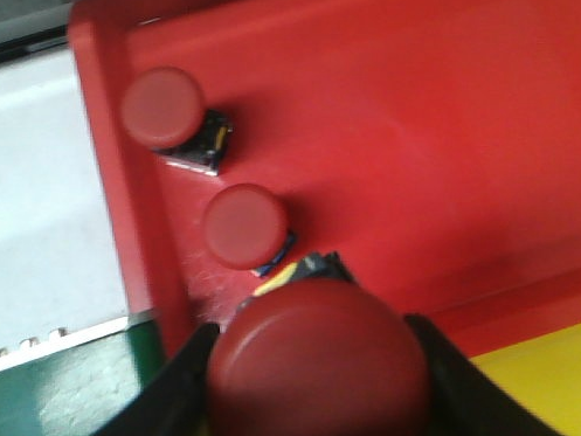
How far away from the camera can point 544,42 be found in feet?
1.095

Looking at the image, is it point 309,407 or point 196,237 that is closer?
point 309,407

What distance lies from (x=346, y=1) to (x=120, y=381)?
0.803ft

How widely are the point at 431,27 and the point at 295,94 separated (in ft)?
0.298

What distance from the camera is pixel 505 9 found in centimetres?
33.8

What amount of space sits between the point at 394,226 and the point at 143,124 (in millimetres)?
147

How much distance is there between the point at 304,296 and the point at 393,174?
0.246m

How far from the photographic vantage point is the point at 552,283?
0.307m

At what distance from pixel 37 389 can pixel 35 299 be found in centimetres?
8.6

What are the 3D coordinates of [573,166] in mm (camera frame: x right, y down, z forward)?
(160, -29, 322)

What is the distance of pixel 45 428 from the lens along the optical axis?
253 millimetres

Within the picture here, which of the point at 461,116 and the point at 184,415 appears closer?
the point at 184,415

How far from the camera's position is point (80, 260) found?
332mm

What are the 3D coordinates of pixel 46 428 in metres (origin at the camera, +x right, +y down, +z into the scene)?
(-0.104, 0.090, 0.253)

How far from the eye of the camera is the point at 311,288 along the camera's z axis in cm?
9.2

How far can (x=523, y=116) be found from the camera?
328 millimetres

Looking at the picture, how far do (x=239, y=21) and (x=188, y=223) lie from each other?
4.94 inches

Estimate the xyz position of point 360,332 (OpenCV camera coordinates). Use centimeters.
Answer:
(1.1, 1.7, 8.7)

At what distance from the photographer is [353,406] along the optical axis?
8.5 cm

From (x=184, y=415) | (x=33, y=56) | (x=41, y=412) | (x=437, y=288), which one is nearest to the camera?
(x=184, y=415)

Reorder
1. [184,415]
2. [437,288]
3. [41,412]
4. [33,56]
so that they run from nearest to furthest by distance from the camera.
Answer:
[184,415], [41,412], [437,288], [33,56]

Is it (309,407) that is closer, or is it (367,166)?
(309,407)

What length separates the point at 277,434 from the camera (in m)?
0.085
